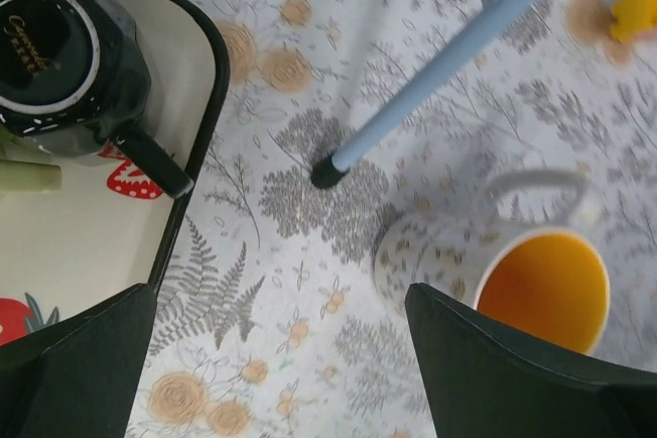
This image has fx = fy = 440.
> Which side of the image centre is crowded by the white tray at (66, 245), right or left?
Left
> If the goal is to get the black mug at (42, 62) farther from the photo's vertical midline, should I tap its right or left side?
Right
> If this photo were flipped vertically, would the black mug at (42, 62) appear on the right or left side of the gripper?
Left
